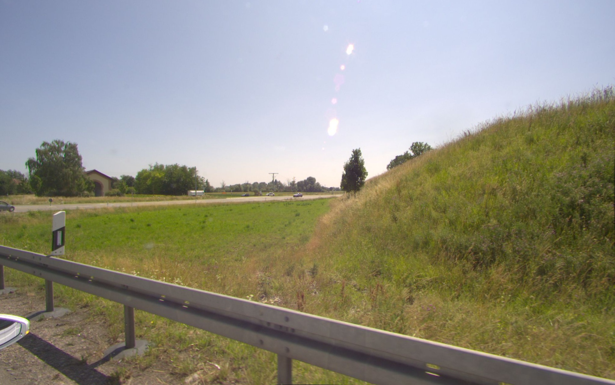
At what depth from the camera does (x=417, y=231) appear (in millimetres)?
11793

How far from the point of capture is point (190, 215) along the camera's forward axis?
4484cm

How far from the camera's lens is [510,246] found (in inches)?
330

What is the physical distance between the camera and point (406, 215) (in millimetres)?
13617

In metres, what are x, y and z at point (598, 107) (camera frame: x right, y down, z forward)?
(11.06, -3.31, 11.95)

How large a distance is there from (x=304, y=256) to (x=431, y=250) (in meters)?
7.66

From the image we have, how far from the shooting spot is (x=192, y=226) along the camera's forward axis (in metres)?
31.4

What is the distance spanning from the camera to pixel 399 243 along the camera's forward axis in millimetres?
11823

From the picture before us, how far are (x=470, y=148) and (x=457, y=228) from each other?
777cm

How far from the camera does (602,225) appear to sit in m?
7.36

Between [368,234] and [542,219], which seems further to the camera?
[368,234]

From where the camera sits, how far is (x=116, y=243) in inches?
852

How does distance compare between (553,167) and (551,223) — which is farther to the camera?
(553,167)

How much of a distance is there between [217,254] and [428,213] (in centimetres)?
1204

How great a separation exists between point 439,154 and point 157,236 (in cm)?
2113

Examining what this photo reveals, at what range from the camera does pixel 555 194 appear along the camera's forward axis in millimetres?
8604

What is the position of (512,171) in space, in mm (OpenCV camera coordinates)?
(7299, -907, 11226)

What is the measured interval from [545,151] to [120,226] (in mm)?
35454

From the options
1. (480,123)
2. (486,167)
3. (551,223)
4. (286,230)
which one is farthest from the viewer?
(286,230)

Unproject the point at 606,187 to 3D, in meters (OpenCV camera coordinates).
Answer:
(7.67, -0.28, 8.07)

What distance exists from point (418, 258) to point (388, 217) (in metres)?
4.69

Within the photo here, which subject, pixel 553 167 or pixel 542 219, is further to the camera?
pixel 553 167

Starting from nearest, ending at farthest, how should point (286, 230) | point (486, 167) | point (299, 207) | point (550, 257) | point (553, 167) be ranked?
point (550, 257) < point (553, 167) < point (486, 167) < point (286, 230) < point (299, 207)
